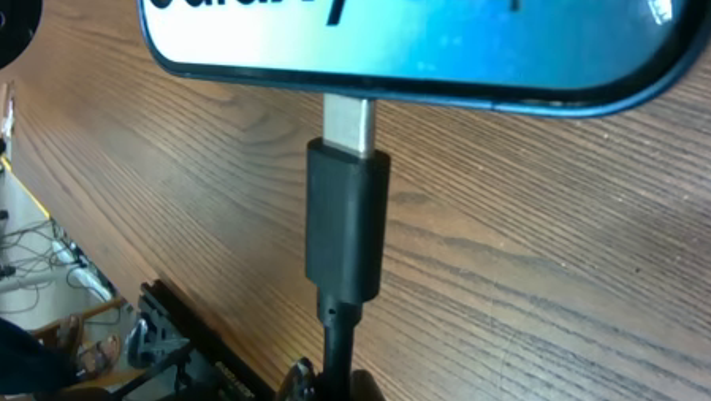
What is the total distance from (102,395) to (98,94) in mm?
334

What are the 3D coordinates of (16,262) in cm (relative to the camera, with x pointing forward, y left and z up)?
(338.0, 228.4, -41.6)

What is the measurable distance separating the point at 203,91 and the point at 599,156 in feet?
1.01

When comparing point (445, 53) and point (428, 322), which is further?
point (428, 322)

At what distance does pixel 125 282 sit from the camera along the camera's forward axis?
54.5cm

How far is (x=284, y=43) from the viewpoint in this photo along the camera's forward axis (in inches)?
2.42

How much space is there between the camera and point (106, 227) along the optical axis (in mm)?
558

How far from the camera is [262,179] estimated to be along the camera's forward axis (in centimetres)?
38.8

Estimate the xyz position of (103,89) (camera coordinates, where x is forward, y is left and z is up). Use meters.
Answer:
(0.530, 0.264, 0.116)

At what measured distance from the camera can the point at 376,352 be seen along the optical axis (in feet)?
1.10

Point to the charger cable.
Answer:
(336, 349)

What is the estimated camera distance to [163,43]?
0.251 feet

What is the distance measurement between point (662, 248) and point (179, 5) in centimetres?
22.8

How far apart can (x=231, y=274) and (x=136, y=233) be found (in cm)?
15.4

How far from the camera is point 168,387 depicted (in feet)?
1.43

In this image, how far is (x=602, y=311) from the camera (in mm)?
245

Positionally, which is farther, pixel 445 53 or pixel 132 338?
pixel 132 338

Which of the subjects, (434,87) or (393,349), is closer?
(434,87)
